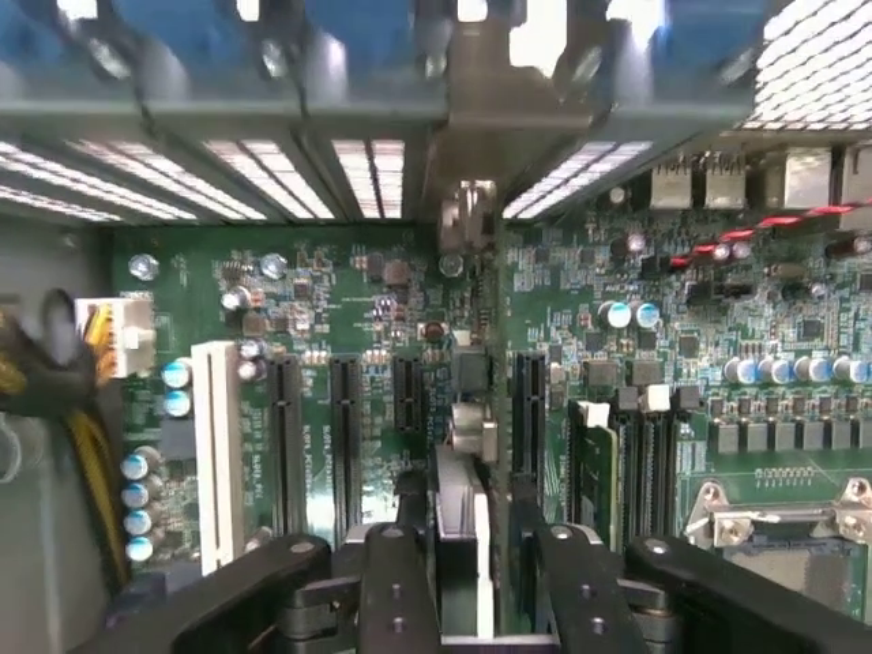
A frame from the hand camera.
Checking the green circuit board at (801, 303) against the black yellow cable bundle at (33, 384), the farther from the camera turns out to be the green circuit board.
